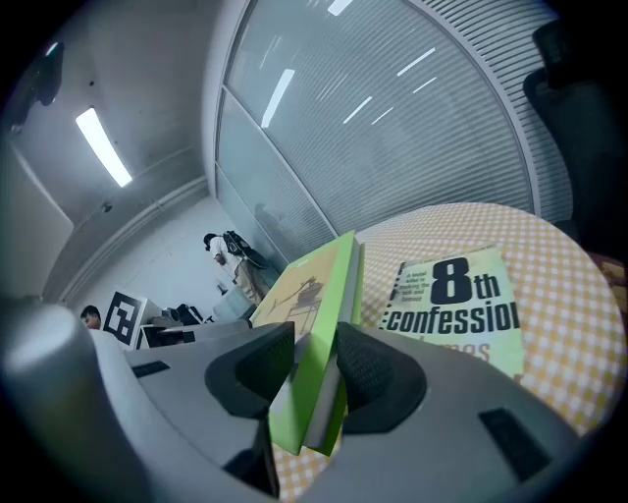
Does the gap between the lens and point (262, 208) exceed 2.9m? (yes/no)

No.

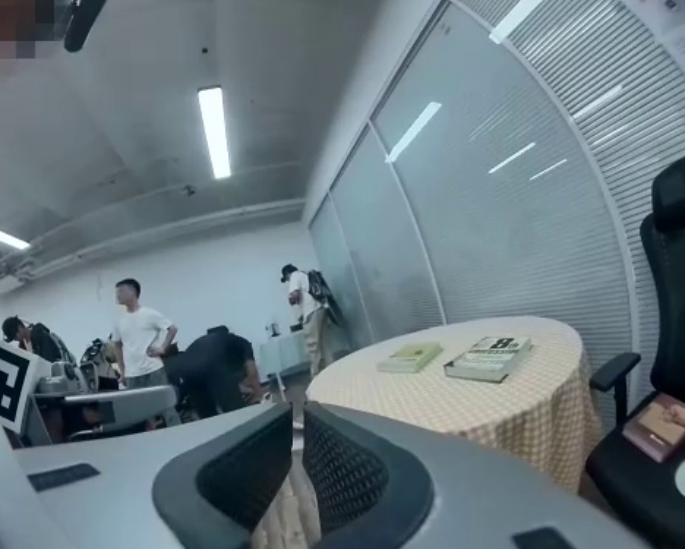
Does the gap between the lens and point (341, 166) exceed 1m? (yes/no)

Yes.

